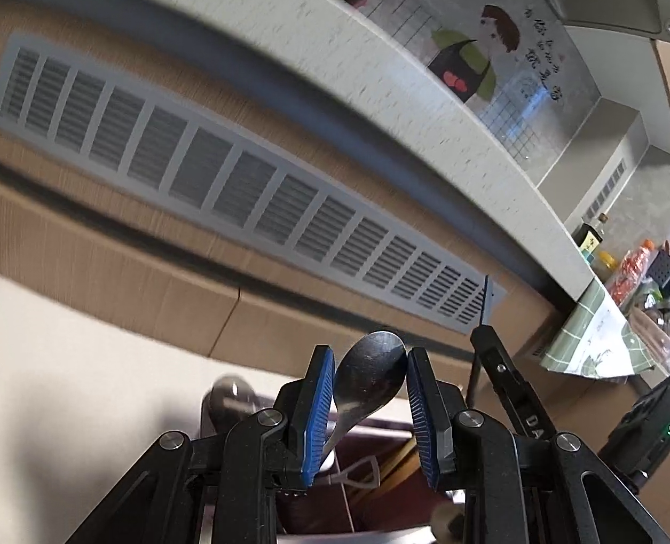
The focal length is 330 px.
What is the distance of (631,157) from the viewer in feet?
2.522

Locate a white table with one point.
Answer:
[74, 389]

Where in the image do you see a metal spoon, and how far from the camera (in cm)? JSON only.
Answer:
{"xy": [374, 373], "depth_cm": 11.4}

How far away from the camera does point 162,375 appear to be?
271 millimetres

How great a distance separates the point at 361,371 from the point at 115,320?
0.276m

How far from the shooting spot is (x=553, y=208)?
3.041ft

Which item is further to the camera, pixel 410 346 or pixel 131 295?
pixel 410 346

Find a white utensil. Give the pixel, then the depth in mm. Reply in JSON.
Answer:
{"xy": [360, 474], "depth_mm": 199}

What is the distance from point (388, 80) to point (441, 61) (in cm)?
70.7

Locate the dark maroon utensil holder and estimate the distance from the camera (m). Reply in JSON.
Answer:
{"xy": [336, 522], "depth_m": 0.169}

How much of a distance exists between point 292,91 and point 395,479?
0.305 metres

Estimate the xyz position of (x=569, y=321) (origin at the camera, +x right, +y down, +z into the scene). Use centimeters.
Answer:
(36.4, 8.0, 41.4)

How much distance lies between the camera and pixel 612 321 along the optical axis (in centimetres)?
49.7

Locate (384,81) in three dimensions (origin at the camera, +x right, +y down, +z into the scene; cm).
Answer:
(3.0, -12.5, 18.8)

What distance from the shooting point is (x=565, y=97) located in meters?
0.804

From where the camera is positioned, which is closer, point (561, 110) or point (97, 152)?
point (97, 152)

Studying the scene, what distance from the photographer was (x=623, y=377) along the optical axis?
53.9 cm

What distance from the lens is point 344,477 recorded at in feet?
0.627

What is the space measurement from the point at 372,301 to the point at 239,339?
0.142 meters

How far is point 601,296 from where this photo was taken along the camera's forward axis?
0.420m

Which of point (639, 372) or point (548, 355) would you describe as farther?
point (639, 372)
